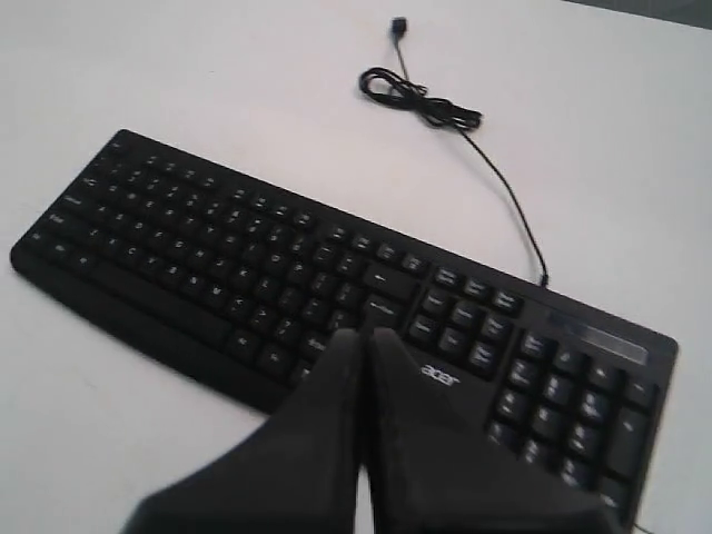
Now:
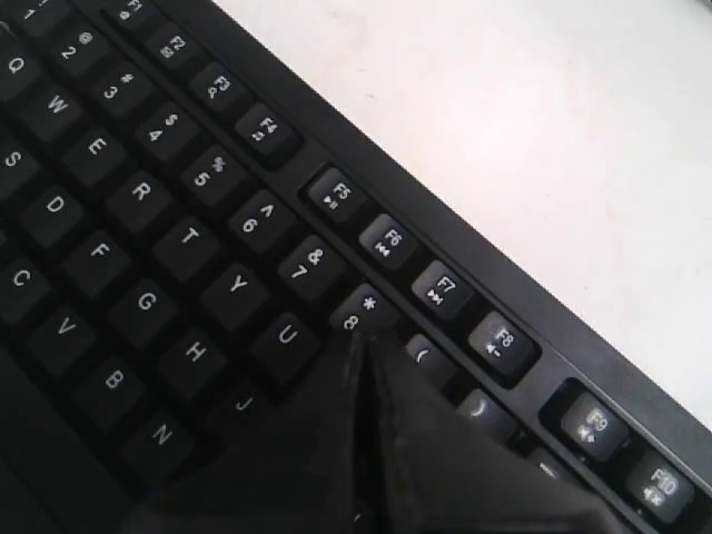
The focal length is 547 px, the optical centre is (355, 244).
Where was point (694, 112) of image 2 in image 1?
[377, 139]
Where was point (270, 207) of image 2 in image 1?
[215, 204]
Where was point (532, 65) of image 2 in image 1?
[312, 141]
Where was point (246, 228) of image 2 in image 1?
[208, 213]
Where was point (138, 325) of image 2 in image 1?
[175, 252]
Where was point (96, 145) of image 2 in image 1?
[148, 203]
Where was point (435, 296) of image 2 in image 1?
[278, 212]
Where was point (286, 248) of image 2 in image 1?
[223, 215]
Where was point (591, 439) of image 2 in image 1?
[336, 236]
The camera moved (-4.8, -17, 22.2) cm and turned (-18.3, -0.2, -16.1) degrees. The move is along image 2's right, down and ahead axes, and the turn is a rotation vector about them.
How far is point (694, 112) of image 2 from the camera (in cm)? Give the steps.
Same point in image 1: (377, 139)
Lens distortion: small
With the camera's turn undone = (377, 139) rotated by (18.3, 0.2, 16.1) degrees = (440, -46)
Disparity in x = 440 - 694 = -254 px
Pixels from centre = 440 - 355 = 85 px
Depth = (focal length * move right - pixels from centre * move ahead) / disparity = (547 * (-4.8) - 85 * 22.2) / (-254) = (-2625.6 - 1887) / (-254) = -4512.6 / (-254) = 17.8 cm
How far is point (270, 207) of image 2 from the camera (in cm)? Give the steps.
Same point in image 1: (215, 204)
Lens distortion: small
With the camera's turn undone = (215, 204) rotated by (18.3, 0.2, 16.1) degrees = (248, -22)
Disparity in y = -22 - 207 = -229 px
Pixels from centre = -22 - 244 = -266 px
Depth = (focal length * move down - pixels from centre * move ahead) / disparity = (547 * (-17) - (-266) * 22.2) / (-229) = (-9299 - (-5905.2)) / (-229) = -3393.8 / (-229) = 14.8 cm
